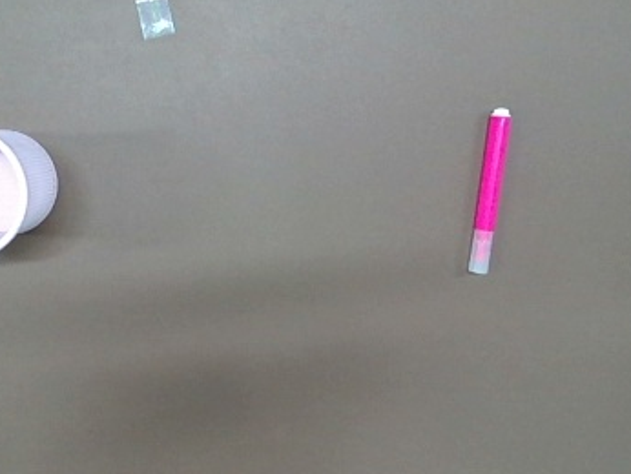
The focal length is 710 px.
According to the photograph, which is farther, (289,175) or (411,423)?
(411,423)

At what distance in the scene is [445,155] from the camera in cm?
56.9

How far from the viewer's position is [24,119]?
52.6cm

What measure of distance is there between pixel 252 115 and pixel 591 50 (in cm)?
26.9

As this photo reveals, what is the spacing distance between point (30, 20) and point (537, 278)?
0.45m

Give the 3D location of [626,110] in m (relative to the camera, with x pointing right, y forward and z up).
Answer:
(0.245, 0.579, 0.100)

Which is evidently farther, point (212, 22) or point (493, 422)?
point (493, 422)

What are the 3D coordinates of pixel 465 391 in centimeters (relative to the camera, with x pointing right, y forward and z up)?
(12.5, 60.4, -12.9)

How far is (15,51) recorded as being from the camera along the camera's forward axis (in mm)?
516

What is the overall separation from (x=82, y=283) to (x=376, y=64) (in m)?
0.29

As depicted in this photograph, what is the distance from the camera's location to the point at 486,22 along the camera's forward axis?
0.55 m

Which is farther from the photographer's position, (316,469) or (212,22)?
(316,469)

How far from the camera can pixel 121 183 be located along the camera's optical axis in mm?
543

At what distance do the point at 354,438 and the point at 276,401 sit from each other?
74 mm

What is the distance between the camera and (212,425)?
0.58 metres

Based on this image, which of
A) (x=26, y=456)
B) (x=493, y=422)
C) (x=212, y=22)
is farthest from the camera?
(x=493, y=422)

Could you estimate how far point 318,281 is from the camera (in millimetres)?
574

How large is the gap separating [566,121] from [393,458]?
31.1 cm

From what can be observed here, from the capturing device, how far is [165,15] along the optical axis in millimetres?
525

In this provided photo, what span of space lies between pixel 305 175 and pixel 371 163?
0.173 feet

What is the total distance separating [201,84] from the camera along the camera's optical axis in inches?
21.14

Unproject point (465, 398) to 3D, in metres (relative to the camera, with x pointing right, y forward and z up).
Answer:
(0.125, 0.605, -0.135)

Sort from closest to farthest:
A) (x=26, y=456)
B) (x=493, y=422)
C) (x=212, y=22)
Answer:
(x=212, y=22), (x=26, y=456), (x=493, y=422)
